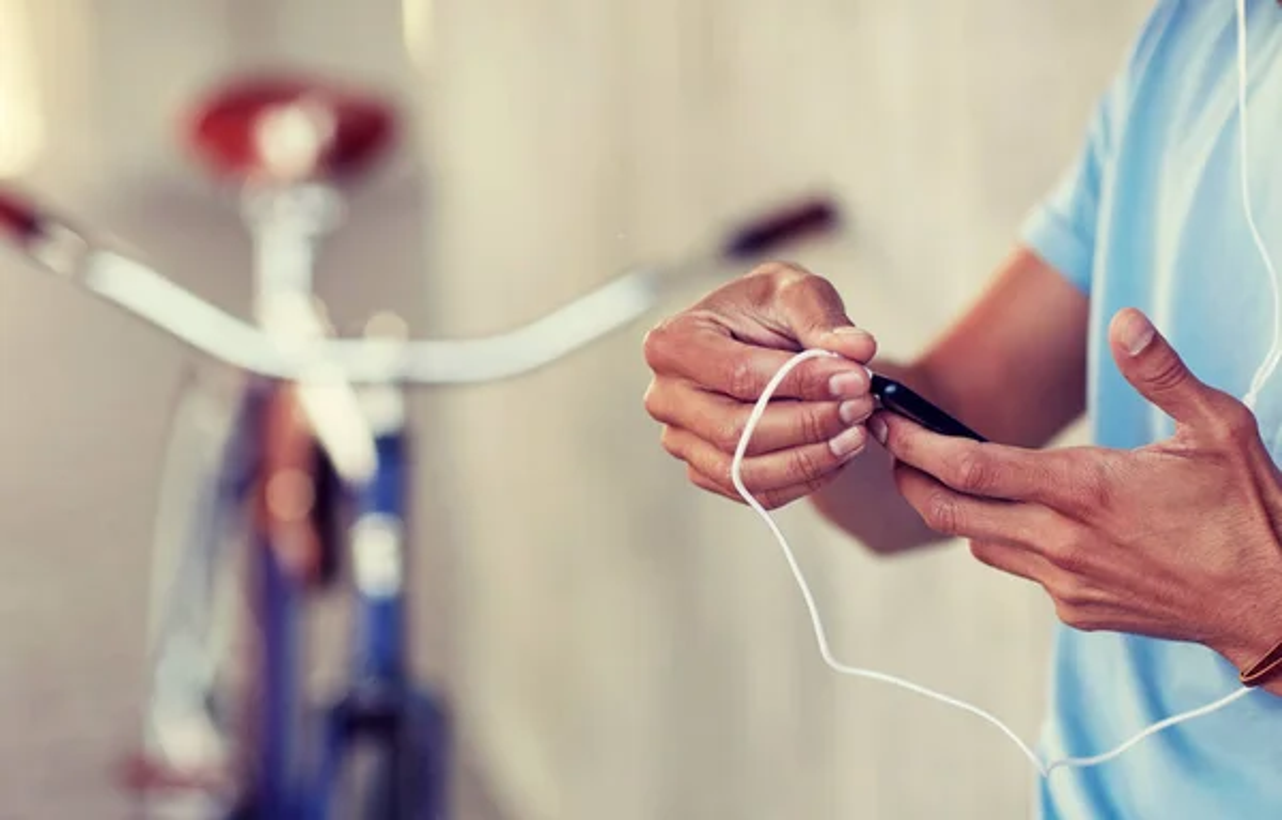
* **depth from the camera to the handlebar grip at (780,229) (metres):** 1.8
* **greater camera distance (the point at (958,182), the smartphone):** point at (958,182)
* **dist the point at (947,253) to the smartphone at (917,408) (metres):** 0.4
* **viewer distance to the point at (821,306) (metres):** 1.2
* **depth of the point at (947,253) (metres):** 1.5
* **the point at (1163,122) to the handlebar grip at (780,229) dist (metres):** 0.6
